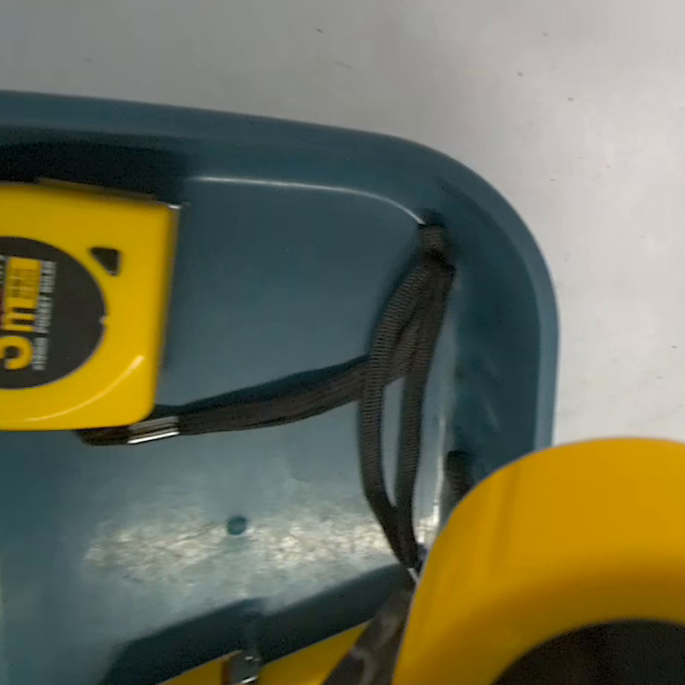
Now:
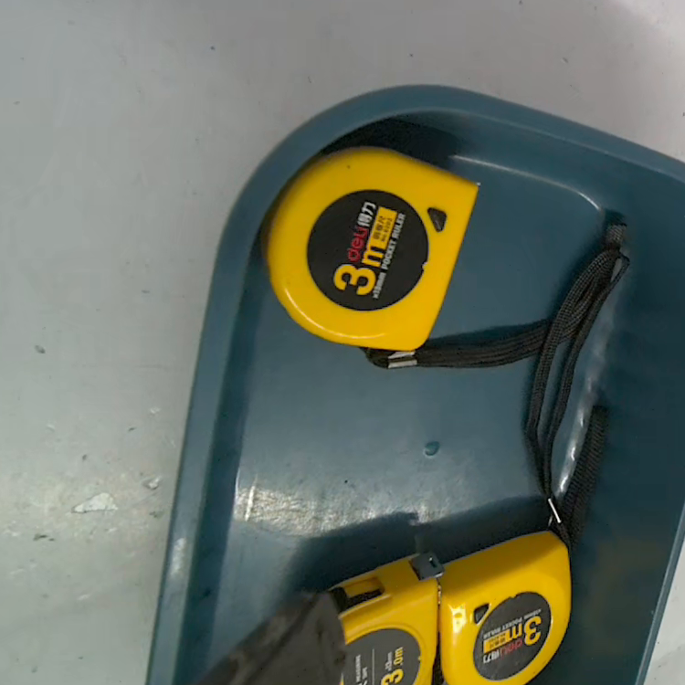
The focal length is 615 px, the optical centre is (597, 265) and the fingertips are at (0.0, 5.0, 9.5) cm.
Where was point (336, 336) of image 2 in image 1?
out of view
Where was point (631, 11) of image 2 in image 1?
out of view
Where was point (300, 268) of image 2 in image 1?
out of view
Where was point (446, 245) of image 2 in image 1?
[134, 290]
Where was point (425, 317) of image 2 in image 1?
[132, 382]
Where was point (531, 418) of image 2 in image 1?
[371, 474]
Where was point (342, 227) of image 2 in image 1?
out of view
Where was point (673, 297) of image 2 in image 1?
[499, 318]
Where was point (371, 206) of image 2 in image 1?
out of view
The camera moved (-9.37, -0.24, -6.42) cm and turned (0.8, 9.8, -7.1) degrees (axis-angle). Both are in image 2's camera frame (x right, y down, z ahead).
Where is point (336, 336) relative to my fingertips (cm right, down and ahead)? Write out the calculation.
Match in image 1: out of view, so can't triangulate
Depth: about 18.3 cm
Right of the camera = (x - centre x) * depth / focal length = (336 - 597) * 18.3 / 615 = -7.8 cm
Down from the camera = (y - centre y) * depth / focal length = (336 - 265) * 18.3 / 615 = 2.1 cm
Offset = (right, down, depth) - fingertips = (-7.8, 2.1, 18.3) - (0.0, 5.0, 9.5) = (-7.8, -2.9, 8.8) cm
Between the fingers? no
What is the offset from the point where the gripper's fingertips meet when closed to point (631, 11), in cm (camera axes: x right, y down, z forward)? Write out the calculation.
Match in image 1: out of view, so can't triangulate
Depth: about 24.6 cm
Right of the camera: about 1.3 cm
Down from the camera: about -9.5 cm
Offset = (right, down, depth) - fingertips = (1.3, -9.5, 24.6) - (0.0, 5.0, 9.5) = (1.3, -14.5, 15.1) cm
Between the fingers? no
